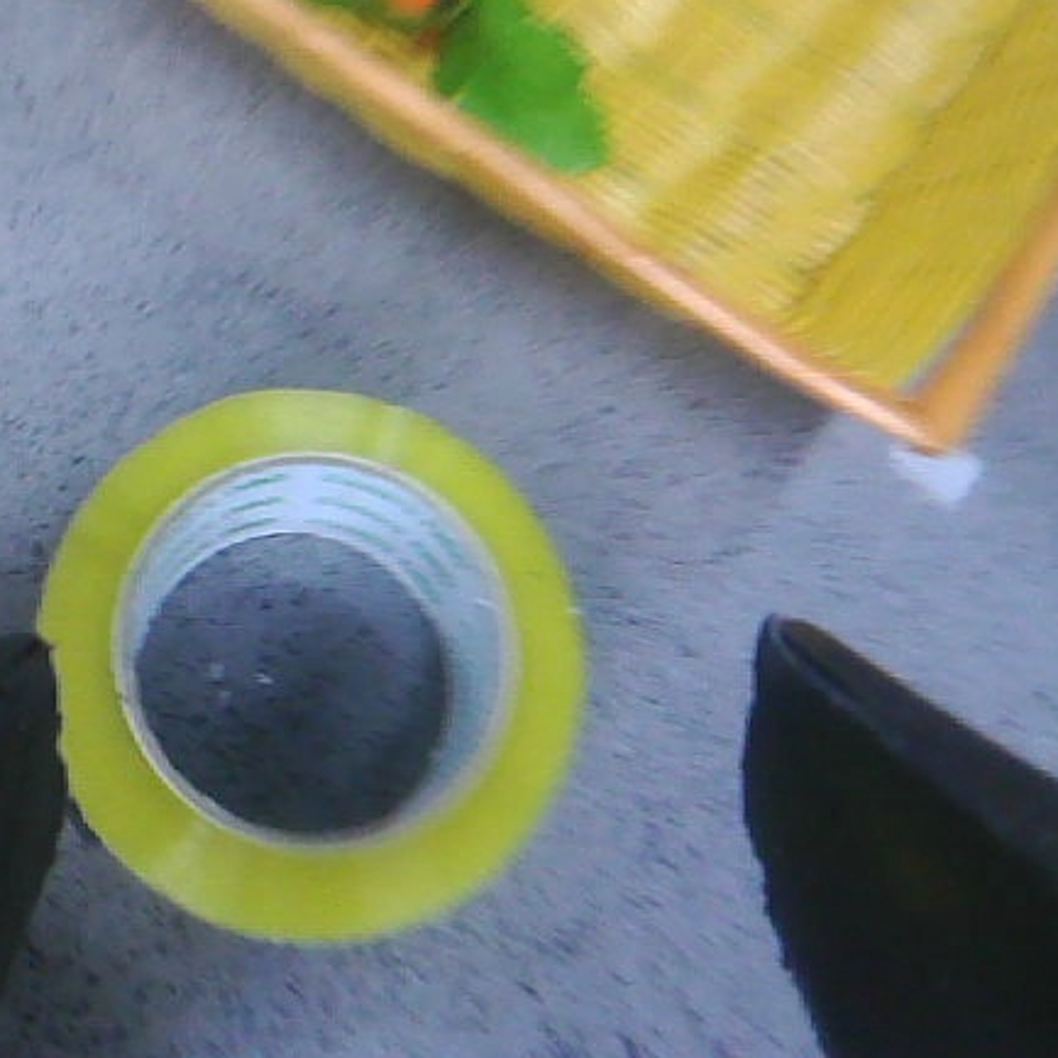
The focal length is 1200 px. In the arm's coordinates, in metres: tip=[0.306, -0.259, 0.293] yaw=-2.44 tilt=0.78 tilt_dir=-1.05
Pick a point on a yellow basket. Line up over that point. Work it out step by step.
Yellow basket: at (858, 177)
Going straight down, the gripper lands at: (261, 858)
Gap right in the picture: about 0.177 m
Gap up in the picture: about 0.209 m
Picture right, in the arm's axes = (cos(yaw), sin(yaw)) = (cos(-2.44), sin(-2.44)) = (-0.764, -0.645)
Picture up, in the arm's axes = (-sin(yaw), cos(yaw)) = (0.645, -0.764)
Move = gap right * picture right + gap up * picture up = 0.177 * (-0.764, -0.645) + 0.209 * (0.645, -0.764) = (0.000, -0.274) m
New position = tip + move = (0.306, -0.259) + (0.000, -0.274) = (0.306, -0.533) m
Distance to move = sqrt(0.000^2 + (-0.274)^2) = 0.274 m
Lined up already (within 0.02 m)? 0.274 >= 0.02, so no
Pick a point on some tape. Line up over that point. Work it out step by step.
Tape: at (348, 470)
Going straight down, the gripper lands at: (261, 858)
Gap right in the picture: about 0.015 m
Gap up in the picture: about 0.083 m
Picture right, in the arm's axes = (cos(yaw), sin(yaw)) = (cos(-2.44), sin(-2.44)) = (-0.764, -0.645)
Picture up, in the arm's axes = (-sin(yaw), cos(yaw)) = (0.645, -0.764)
Move = gap right * picture right + gap up * picture up = 0.015 * (-0.764, -0.645) + 0.083 * (0.645, -0.764) = (0.042, -0.073) m
New position = tip + move = (0.306, -0.259) + (0.042, -0.073) = (0.348, -0.332) m
Distance to move = sqrt(0.042^2 + (-0.073)^2) = 0.084 m
Lined up already (within 0.02 m)? 0.084 >= 0.02, so no
